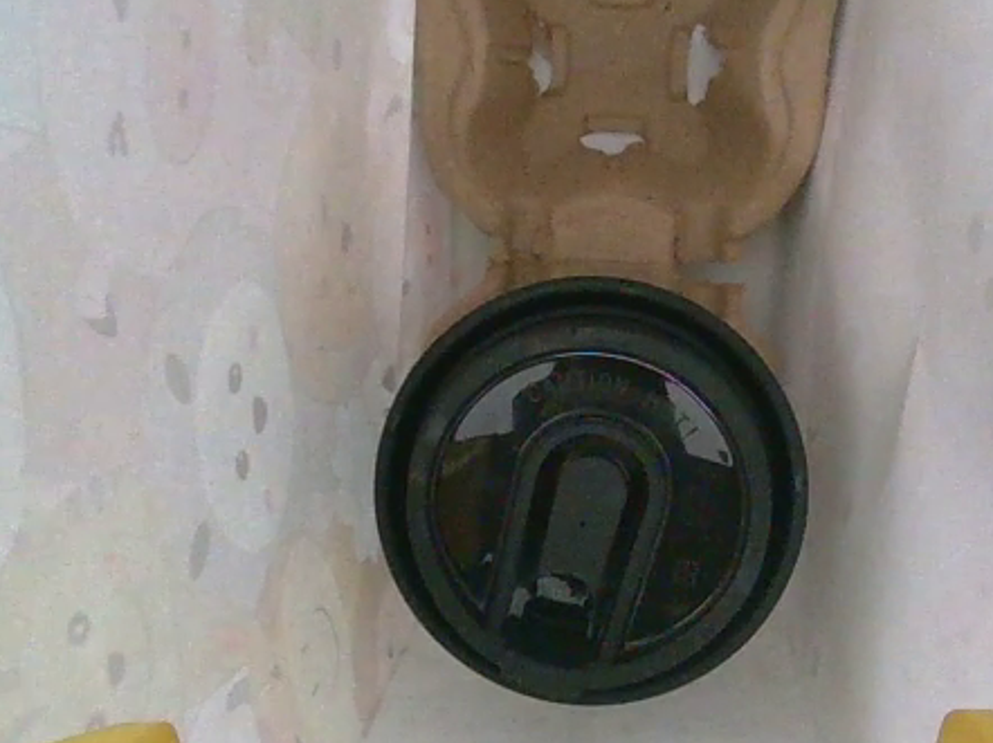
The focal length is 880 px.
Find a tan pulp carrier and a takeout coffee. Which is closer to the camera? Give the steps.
Tan pulp carrier: pixel (616, 70), depth ≈ 26.9 cm
Takeout coffee: pixel (594, 483), depth ≈ 16.5 cm
Comparison: 16.5 < 26.9
Answer: takeout coffee
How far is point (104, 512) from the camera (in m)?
0.111
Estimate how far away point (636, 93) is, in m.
0.270
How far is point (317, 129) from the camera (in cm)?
17.3
